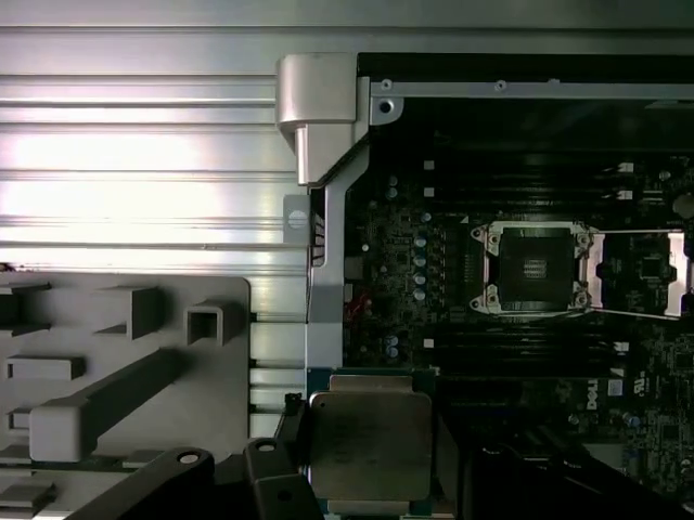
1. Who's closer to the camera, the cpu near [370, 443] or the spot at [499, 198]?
cpu near [370, 443]
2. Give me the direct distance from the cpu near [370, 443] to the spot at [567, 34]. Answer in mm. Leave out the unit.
363
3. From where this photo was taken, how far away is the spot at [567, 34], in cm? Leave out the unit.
34.5
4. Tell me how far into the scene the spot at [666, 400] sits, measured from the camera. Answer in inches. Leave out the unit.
13.5
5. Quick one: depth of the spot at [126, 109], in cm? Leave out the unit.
36.0
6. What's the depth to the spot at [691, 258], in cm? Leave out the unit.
28.3
